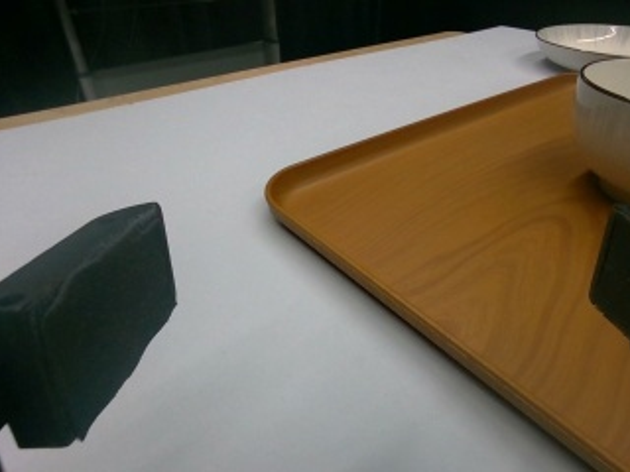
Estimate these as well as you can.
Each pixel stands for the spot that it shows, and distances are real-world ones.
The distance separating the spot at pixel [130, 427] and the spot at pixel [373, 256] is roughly 11.7 cm.
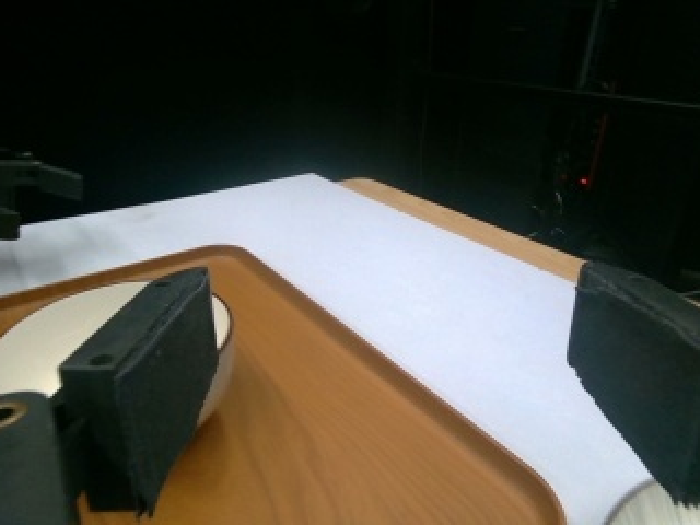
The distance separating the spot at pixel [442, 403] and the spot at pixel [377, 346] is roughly 8.3 cm.
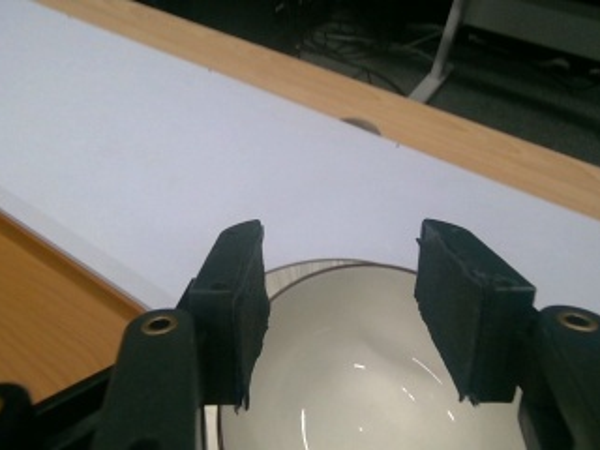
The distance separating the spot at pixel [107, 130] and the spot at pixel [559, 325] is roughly 35.2 cm.
